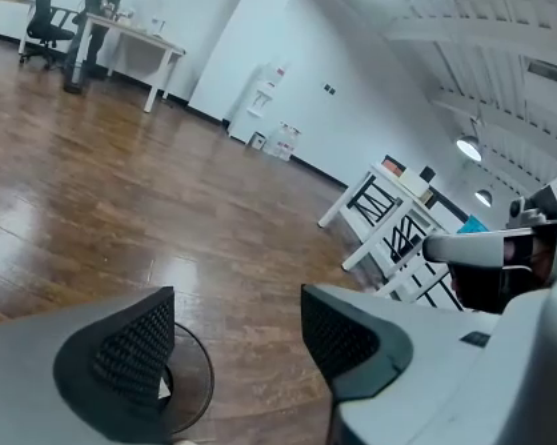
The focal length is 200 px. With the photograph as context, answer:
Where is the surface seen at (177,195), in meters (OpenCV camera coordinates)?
(-0.561, -0.143, 1.033)

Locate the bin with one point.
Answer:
[188, 384]

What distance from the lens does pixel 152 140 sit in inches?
48.93

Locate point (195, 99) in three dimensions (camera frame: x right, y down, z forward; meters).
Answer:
(-1.038, -1.576, 2.129)

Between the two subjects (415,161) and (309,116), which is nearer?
(309,116)

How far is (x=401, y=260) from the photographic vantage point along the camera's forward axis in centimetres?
203.4

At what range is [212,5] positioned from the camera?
1.519 metres

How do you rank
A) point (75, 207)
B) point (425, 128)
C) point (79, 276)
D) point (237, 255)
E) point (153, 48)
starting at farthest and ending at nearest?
1. point (425, 128)
2. point (153, 48)
3. point (237, 255)
4. point (75, 207)
5. point (79, 276)

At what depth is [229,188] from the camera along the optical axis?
1.433 m

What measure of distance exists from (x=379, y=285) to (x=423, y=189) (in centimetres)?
91.0

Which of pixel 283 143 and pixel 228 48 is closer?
pixel 228 48

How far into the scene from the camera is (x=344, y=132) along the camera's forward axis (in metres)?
3.251

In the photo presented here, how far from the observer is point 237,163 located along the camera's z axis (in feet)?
6.183

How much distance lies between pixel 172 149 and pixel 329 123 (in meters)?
2.640

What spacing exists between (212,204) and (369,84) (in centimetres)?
326.5

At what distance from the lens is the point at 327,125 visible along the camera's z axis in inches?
121.78

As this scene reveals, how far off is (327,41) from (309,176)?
205.1cm

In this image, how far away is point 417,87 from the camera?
2965 mm
